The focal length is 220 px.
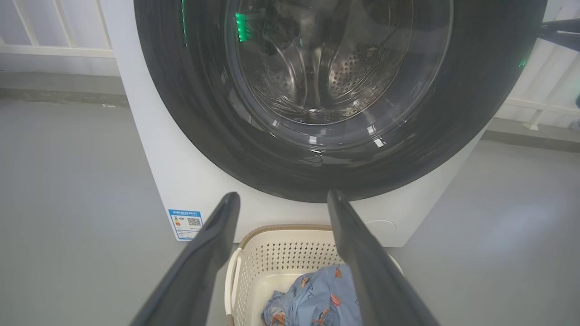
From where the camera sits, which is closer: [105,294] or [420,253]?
[105,294]

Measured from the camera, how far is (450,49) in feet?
0.92

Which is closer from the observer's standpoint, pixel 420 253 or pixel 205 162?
pixel 205 162

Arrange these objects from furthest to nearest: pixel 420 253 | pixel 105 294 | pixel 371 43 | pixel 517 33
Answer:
pixel 420 253 > pixel 105 294 > pixel 371 43 > pixel 517 33

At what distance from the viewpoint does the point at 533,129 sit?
1.21 meters

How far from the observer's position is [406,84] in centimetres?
34.3

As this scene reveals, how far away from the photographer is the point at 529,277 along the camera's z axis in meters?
0.55

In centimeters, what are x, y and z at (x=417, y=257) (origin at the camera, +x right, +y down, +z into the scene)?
(32.8, 25.6, 57.1)

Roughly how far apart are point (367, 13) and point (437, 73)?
0.13m

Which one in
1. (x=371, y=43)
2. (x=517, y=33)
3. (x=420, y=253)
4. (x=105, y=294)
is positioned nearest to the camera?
(x=517, y=33)

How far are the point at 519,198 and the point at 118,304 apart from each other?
1.28 meters

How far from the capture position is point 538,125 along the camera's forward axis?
118.8cm

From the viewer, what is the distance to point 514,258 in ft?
1.95

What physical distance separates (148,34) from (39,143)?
2.872 ft

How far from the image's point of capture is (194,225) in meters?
0.49

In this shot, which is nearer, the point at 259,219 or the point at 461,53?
the point at 461,53

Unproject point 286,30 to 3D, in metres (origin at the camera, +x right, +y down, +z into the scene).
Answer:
(-0.004, -0.181, 0.317)

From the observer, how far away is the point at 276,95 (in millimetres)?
366

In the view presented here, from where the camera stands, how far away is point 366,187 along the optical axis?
0.38 metres

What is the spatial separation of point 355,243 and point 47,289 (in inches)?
25.36

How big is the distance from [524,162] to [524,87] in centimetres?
41.8

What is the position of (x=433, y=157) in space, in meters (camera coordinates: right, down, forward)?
(0.225, 0.000, 0.349)

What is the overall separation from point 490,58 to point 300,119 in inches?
10.44
